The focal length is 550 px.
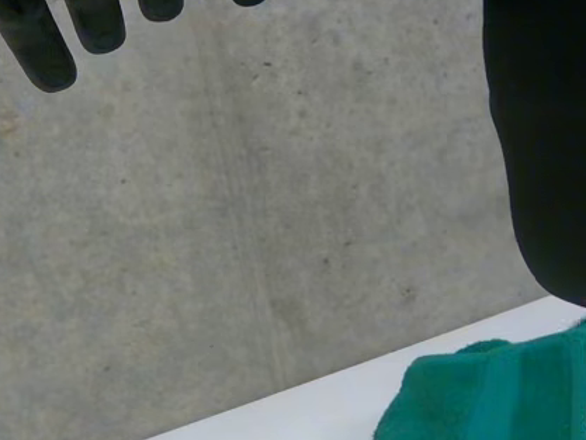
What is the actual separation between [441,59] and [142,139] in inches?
17.49

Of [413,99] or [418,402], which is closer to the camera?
[418,402]

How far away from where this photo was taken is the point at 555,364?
17.25 inches

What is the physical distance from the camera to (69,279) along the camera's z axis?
2.117 ft

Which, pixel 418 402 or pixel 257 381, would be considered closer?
pixel 418 402

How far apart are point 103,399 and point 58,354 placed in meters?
0.08

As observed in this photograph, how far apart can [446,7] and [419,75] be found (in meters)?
0.11

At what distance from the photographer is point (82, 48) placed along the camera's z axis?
0.64 metres

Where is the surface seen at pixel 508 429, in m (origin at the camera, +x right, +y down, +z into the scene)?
(0.177, 0.173, 0.464)

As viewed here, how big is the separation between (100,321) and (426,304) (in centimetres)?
45.4

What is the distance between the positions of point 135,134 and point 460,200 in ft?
1.55

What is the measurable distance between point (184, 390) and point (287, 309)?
167 mm

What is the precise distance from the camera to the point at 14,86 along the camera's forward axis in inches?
24.18

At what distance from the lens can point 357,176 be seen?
768mm

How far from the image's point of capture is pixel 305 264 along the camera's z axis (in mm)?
747

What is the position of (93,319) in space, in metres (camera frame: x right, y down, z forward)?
(-0.241, 0.121, 0.656)

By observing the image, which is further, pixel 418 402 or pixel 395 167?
pixel 395 167

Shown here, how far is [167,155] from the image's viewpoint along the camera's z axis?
679mm

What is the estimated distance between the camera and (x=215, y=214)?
0.70 metres

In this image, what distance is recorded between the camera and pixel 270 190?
0.73 m

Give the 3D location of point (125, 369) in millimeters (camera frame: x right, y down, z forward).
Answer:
(-206, 184, 672)
